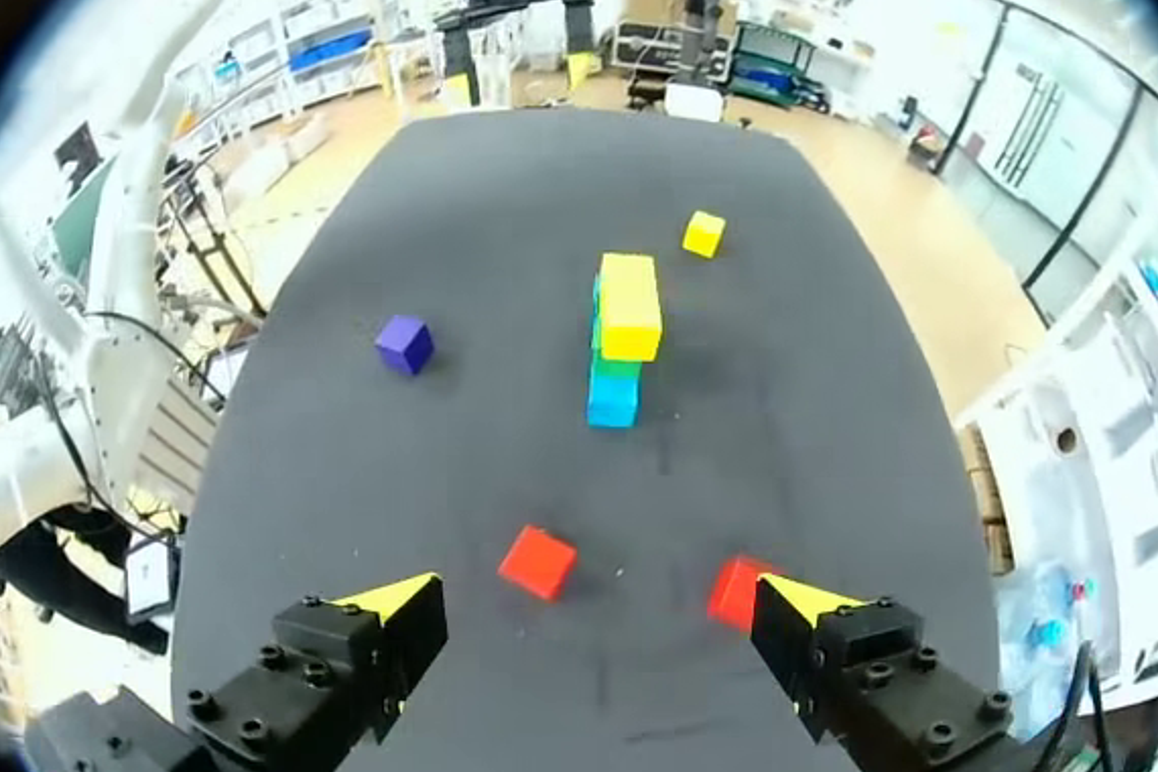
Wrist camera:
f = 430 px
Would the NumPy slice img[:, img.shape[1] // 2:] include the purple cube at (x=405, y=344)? no
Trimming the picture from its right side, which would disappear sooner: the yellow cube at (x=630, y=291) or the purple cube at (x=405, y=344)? the yellow cube
